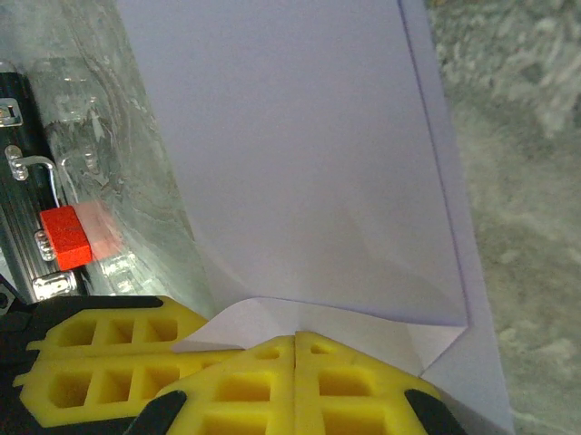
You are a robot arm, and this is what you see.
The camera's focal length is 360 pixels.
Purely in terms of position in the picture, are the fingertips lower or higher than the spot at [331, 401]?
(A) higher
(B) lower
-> (A)
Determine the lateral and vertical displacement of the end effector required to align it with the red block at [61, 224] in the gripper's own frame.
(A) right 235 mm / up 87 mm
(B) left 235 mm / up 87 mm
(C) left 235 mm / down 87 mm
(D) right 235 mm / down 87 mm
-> (C)
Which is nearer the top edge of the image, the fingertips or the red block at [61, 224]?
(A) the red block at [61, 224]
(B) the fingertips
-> (A)
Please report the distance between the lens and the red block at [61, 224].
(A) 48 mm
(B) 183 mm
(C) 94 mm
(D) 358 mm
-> (D)
